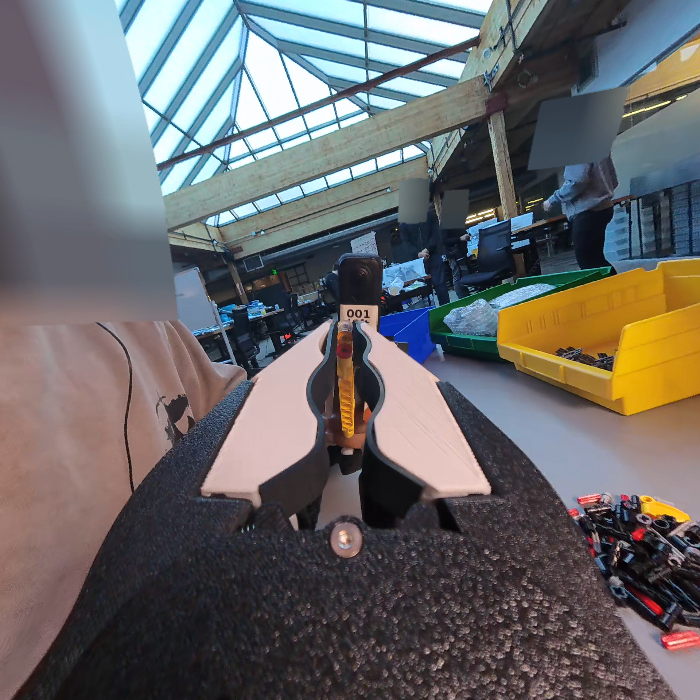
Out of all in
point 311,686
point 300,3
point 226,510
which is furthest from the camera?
point 300,3

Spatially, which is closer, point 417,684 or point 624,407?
point 417,684

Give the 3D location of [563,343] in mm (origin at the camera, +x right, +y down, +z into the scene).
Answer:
(352, -11, 484)

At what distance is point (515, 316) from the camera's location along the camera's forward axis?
47.4 centimetres

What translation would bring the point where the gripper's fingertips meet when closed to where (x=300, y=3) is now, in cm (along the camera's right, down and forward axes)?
(-72.4, -506.4, 415.1)

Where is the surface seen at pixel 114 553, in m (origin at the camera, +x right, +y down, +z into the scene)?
(-0.043, 0.037, 0.053)

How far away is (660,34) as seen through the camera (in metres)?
3.412

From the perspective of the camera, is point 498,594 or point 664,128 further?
point 664,128

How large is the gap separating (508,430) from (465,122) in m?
6.195

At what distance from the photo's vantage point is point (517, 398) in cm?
40.1

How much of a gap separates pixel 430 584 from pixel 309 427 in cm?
4.3

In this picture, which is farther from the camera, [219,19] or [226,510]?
[219,19]

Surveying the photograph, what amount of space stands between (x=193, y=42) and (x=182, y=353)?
653.0 cm

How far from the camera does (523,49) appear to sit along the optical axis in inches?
155.00

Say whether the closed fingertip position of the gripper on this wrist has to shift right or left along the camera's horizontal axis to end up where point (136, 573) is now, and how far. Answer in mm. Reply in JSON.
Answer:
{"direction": "left", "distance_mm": 37}

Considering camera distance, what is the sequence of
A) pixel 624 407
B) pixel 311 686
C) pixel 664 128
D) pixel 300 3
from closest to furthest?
pixel 311 686, pixel 624 407, pixel 664 128, pixel 300 3

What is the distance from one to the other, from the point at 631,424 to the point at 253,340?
4220 mm

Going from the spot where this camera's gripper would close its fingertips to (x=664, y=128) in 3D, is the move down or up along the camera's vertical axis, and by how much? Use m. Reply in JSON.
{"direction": "up", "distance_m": 2.753}

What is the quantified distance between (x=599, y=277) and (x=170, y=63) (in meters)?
6.647

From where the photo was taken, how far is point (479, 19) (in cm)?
438.0

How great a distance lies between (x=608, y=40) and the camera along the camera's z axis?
401.3 cm

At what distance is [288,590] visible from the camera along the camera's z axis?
0.149 ft

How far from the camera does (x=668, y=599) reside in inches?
6.15

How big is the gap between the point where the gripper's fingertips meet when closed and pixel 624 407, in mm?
328

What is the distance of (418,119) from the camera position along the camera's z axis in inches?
193.96

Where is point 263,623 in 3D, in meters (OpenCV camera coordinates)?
(-0.013, 0.039, 0.042)

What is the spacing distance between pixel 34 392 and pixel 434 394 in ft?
0.848
